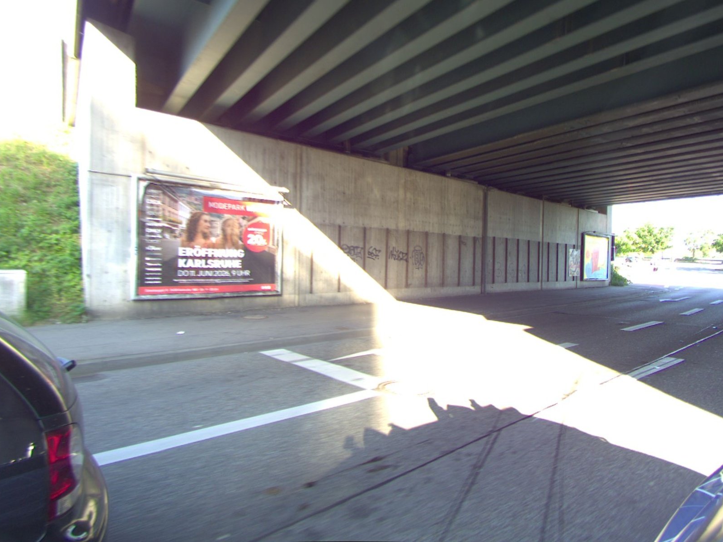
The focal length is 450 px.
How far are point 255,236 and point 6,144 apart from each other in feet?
32.7

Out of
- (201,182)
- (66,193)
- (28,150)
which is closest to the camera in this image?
(201,182)

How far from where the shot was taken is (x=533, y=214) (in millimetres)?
22275

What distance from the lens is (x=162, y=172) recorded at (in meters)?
9.65

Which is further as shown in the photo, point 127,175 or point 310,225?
point 310,225

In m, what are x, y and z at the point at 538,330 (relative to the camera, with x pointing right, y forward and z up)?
(4.07, 10.43, -1.33)

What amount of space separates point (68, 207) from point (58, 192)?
740 millimetres

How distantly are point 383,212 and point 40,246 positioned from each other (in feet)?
32.2

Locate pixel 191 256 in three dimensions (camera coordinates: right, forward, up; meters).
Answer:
(-4.08, 10.68, 0.34)

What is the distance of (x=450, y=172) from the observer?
1835cm

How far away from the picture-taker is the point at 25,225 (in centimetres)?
1142

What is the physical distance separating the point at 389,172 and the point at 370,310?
5232 millimetres

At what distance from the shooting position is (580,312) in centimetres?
1438

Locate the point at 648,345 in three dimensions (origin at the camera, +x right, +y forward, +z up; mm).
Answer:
(5363, 8553, -1348)

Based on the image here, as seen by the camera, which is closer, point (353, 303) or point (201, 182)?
point (201, 182)

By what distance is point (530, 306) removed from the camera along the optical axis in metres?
14.9

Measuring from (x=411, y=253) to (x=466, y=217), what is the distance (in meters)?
3.63

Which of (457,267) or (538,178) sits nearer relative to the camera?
(457,267)

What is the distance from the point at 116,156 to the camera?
9.63m

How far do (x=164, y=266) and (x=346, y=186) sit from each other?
6.11m

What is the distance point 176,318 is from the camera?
9808 mm

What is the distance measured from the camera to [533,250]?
22339mm

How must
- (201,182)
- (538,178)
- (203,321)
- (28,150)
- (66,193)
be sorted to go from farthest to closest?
(538,178) → (28,150) → (66,193) → (201,182) → (203,321)
